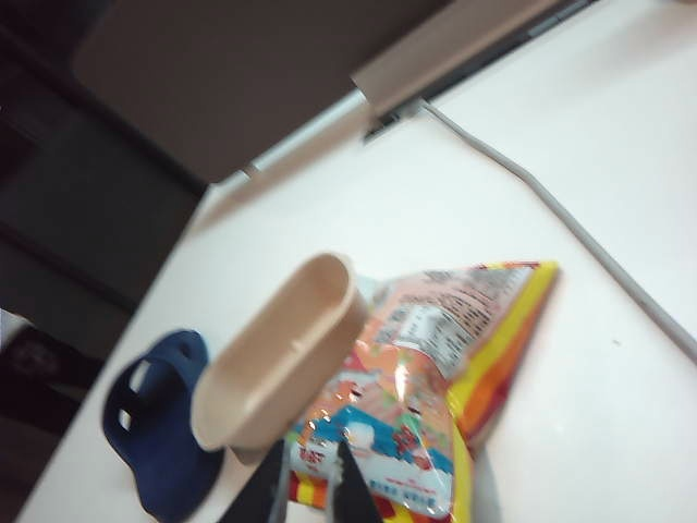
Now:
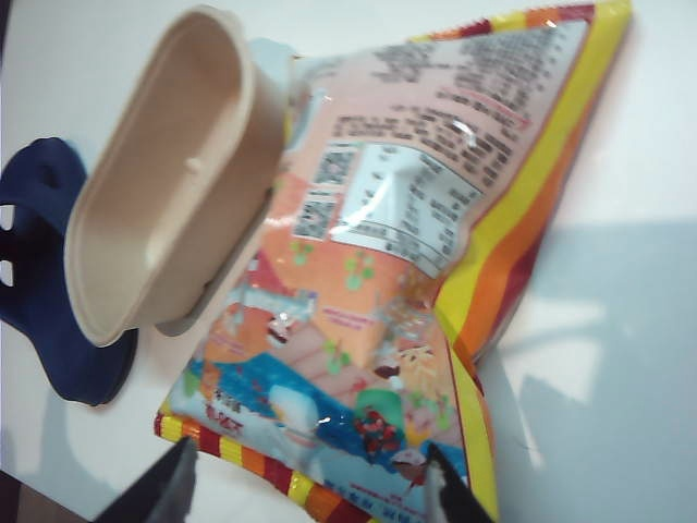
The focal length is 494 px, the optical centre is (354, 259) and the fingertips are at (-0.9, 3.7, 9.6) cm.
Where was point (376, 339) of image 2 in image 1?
[410, 391]
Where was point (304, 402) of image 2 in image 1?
[366, 428]
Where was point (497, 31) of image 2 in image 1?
[487, 268]
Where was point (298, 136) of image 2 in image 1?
[380, 304]
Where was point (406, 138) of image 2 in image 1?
[434, 304]
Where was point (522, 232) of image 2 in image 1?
[499, 368]
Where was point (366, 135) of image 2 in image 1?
[415, 302]
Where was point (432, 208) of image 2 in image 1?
[446, 340]
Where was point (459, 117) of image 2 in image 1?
[462, 299]
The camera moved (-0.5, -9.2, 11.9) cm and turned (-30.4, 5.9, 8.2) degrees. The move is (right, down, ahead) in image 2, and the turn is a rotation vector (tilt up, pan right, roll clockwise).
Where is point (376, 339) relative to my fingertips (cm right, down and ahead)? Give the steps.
In image 1: (410, 391)
Lens distortion: small
Without the rotation = (410, 391) rotated by (30.4, -5.9, -8.2) degrees = (357, 118)
Parallax in y = 118 - 339 = -221 px
Pixels from centre = 118 - 259 = -141 px
Depth = (focal length · move down - pixels from centre · move ahead) / parallax = (494 · (-9.2) - (-141) · 11.9) / (-221) = (-4544.8 - (-1677.9)) / (-221) = -2866.9 / (-221) = 13.0 cm
Right of the camera = (x - centre x) · depth / focal length = (376 - 354) · 13.0 / 494 = 0.6 cm
Down from the camera = (y - centre y) · depth / focal length = (339 - 259) · 13.0 / 494 = 2.1 cm
Offset = (right, down, depth) - fingertips = (0.6, 2.1, 13.0) - (-0.9, 3.7, 9.6) = (1.5, -1.6, 3.4) cm
Would the fingertips close on that exact spot? no
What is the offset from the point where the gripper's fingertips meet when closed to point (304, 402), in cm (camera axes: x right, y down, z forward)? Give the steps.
In image 1: (366, 428)
Lens distortion: small
Without the rotation = (366, 428) rotated by (30.4, -5.9, -8.2) degrees = (319, 159)
Parallax in y = 159 - 402 = -243 px
Pixels from centre = 159 - 259 = -100 px
Depth = (focal length · move down - pixels from centre · move ahead) / parallax = (494 · (-9.2) - (-100) · 11.9) / (-243) = (-4544.8 - (-1190)) / (-243) = -3354.8 / (-243) = 13.8 cm
Right of the camera = (x - centre x) · depth / focal length = (304 - 354) · 13.8 / 494 = -1.4 cm
Down from the camera = (y - centre y) · depth / focal length = (402 - 259) · 13.8 / 494 = 4.0 cm
Offset = (right, down, depth) - fingertips = (-1.4, 4.0, 13.8) - (-0.9, 3.7, 9.6) = (-0.5, 0.3, 4.2) cm
Would the fingertips close on that exact spot? no
